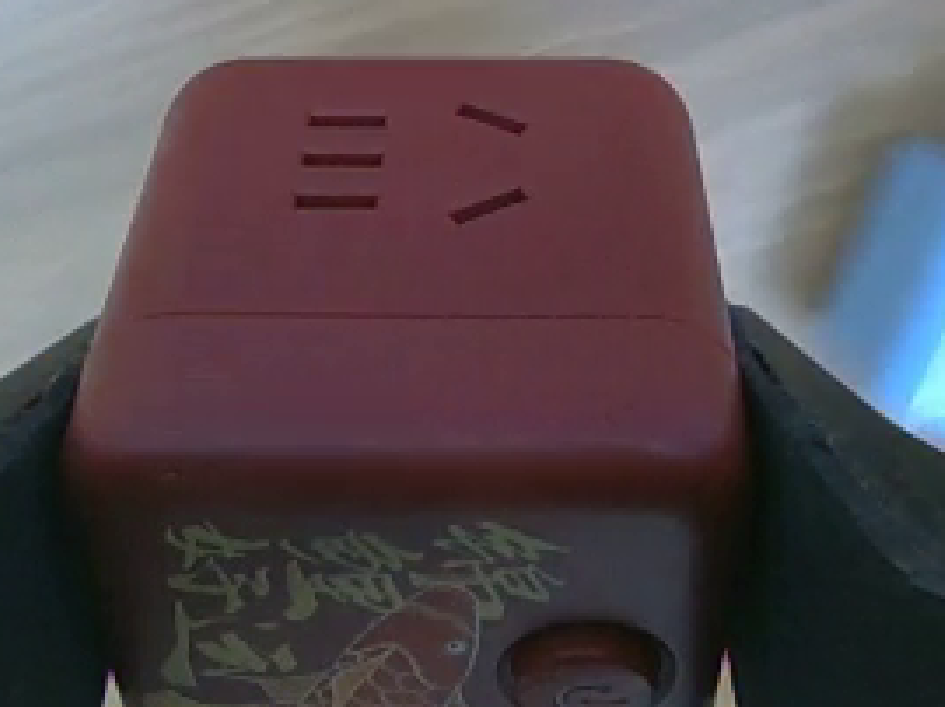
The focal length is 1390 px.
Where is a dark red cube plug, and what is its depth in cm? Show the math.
Pixel: (407, 439)
Edge pixels: (71, 434), (743, 434)
Span in pixels = 743 - 71 = 672 px
Actual span ≈ 5.4 cm
Depth = focal length * actual span / span in pixels = 1390 * 5.4 / 672 = 11.2 cm
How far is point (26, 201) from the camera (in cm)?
25.3
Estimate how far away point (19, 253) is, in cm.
25.5
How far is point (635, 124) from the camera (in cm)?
14.1
